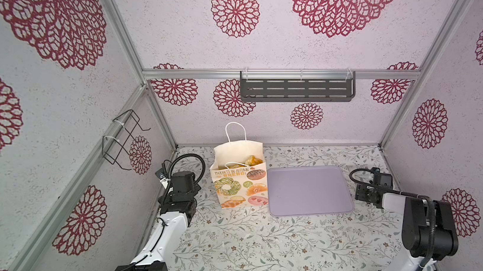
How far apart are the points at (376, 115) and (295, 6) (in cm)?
65.7
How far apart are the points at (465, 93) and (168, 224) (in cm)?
103.0
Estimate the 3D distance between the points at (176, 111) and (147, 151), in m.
0.242
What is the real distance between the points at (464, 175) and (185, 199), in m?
0.947
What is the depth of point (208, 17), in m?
0.797
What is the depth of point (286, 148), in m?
1.226
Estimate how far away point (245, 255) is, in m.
0.860
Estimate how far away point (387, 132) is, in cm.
120.2
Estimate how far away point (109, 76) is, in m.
0.775
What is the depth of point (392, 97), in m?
1.062
